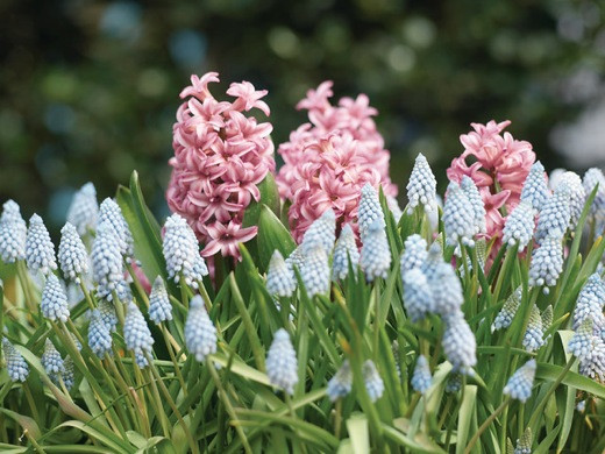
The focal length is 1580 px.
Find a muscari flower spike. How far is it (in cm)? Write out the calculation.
Pixel: (282, 362)
Opposite edges: (279, 330), (285, 391)
Size in pixels = √((285 − 279)² + (391 − 330)²) = 61 px
Actual size ≈ 3.9 cm
Depth = focal length × actual size ÷ size in pixels = 1580 × 3.9 ÷ 61 = 101.0 cm
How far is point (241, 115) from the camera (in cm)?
131.8
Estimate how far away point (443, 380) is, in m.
1.089
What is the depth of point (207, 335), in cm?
101.8
